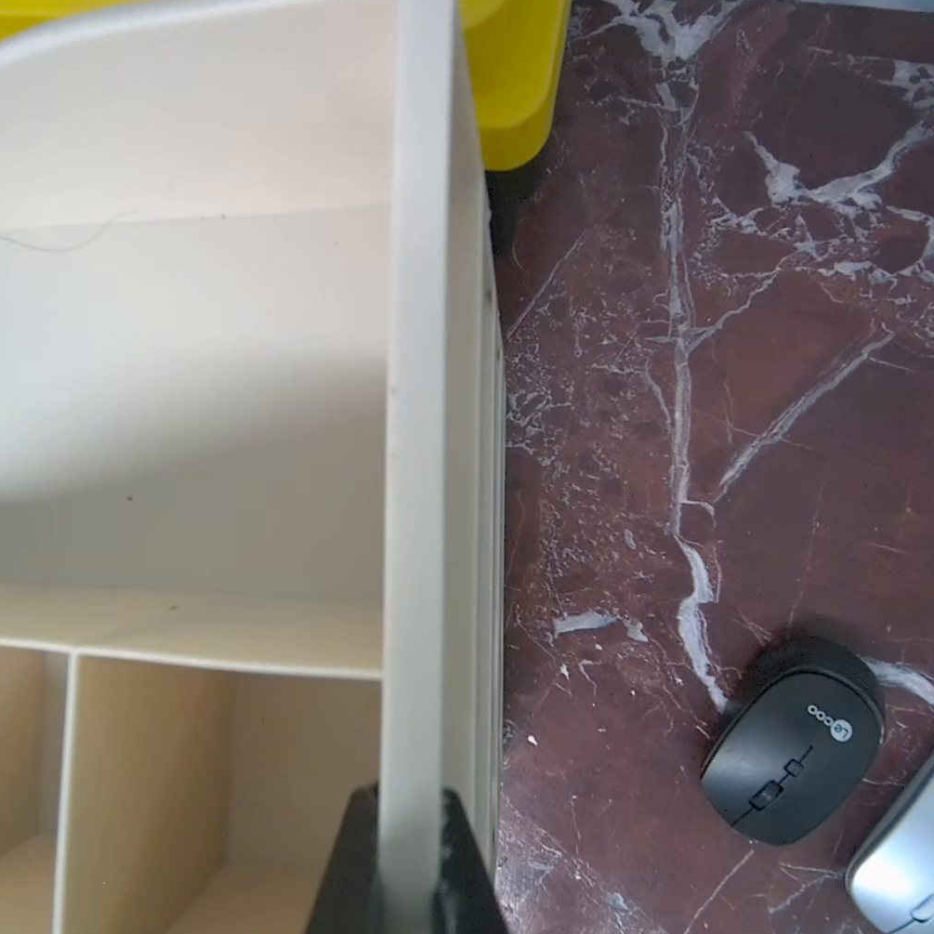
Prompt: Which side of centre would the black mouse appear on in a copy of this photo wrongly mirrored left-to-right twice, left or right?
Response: right

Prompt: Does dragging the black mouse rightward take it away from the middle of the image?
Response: yes

